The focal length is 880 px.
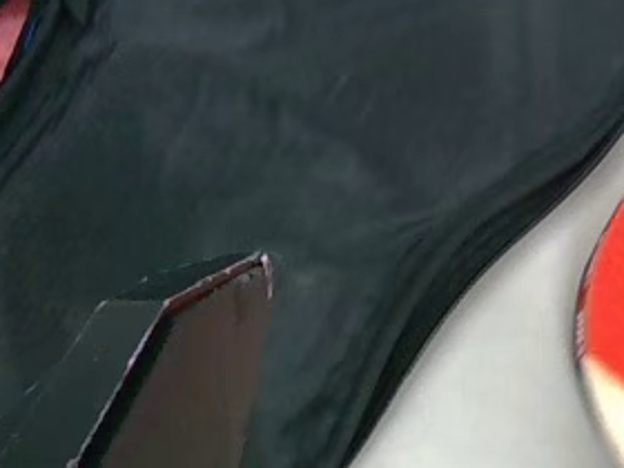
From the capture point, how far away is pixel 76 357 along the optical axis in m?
0.07

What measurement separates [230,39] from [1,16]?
59mm

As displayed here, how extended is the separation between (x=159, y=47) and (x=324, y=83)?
4.6 centimetres

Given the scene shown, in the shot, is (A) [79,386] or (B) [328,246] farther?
(B) [328,246]

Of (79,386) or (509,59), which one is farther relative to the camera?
(509,59)

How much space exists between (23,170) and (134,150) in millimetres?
27

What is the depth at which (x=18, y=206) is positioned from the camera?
231mm

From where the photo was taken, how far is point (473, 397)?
223 millimetres

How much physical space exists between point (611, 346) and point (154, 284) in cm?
16.4

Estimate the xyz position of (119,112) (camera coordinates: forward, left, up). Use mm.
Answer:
(241, 50, 32)

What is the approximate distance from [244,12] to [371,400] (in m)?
0.12

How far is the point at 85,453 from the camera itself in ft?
0.22

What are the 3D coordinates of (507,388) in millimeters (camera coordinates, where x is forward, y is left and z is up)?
(224, -50, -40)

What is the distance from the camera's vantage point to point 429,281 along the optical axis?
23.0cm

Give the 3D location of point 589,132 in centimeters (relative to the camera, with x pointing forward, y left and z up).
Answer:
(24.9, -8.1, 3.0)

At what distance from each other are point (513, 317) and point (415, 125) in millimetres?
60

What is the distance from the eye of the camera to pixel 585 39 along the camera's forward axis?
0.26m

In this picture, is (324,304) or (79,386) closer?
(79,386)

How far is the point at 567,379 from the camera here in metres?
0.23

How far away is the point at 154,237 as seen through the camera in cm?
23.0

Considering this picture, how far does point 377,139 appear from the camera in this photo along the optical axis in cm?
24.3
